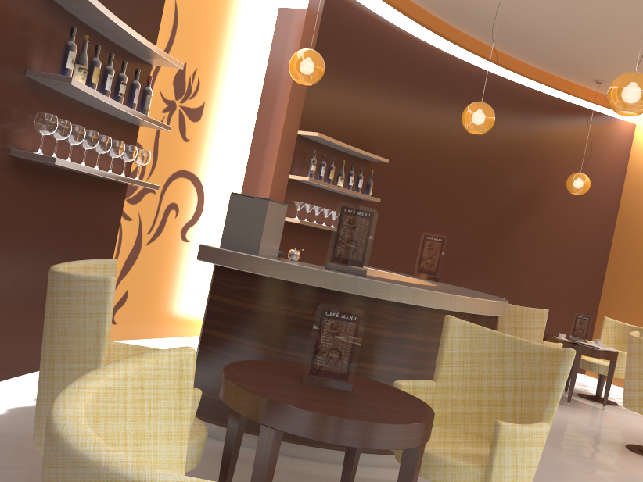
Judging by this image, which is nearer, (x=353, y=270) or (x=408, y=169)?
(x=353, y=270)

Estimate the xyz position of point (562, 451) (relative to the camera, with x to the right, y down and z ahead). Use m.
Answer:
(1.91, 1.67, 5.51)

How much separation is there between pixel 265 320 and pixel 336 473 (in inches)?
37.1

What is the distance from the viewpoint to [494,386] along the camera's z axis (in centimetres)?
347

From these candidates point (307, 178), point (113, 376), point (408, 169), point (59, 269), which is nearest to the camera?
point (113, 376)

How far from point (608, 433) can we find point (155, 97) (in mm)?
5233

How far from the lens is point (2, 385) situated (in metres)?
4.18

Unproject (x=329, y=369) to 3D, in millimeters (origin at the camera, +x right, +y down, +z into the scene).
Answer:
(34, 529, 2842)

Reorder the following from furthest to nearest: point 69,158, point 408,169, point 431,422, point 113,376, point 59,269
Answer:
point 408,169 > point 69,158 > point 431,422 > point 59,269 > point 113,376

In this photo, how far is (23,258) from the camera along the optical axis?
3.94 m

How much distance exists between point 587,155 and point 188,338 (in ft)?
20.2

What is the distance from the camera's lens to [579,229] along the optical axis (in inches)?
386

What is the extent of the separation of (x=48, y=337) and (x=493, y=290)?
7649mm

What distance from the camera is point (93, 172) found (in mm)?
4030

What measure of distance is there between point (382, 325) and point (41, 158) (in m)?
2.08

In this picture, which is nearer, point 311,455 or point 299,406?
point 299,406

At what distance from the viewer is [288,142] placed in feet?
22.8

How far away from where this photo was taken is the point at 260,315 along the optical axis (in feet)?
13.1

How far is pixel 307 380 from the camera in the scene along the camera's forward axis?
2830mm

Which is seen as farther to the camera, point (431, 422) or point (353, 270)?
point (353, 270)

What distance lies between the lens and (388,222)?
26.9 ft

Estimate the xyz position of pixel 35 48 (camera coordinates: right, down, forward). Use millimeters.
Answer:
(-1502, -1011, 3633)

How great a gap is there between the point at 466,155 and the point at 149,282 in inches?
174
